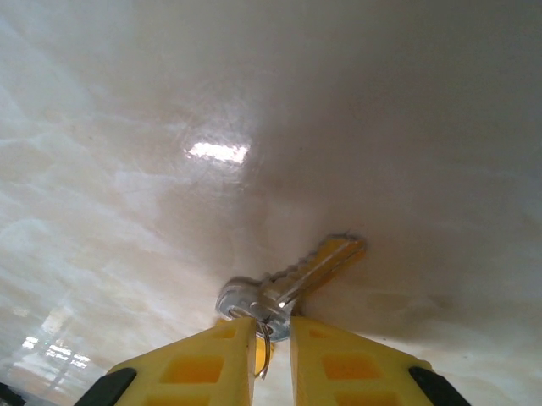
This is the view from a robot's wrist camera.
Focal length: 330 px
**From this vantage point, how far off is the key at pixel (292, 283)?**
About 3.3 in

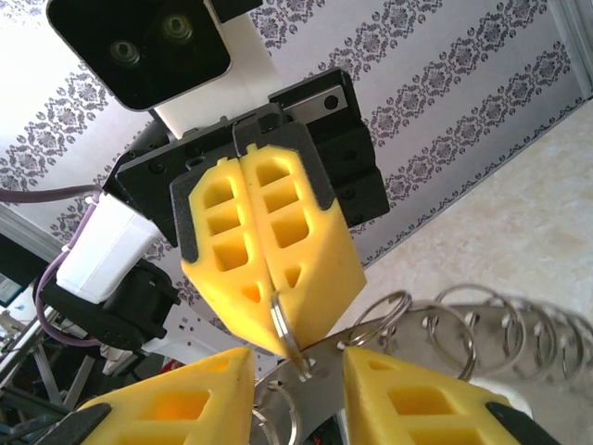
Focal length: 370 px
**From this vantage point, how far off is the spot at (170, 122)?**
About 6.1 in

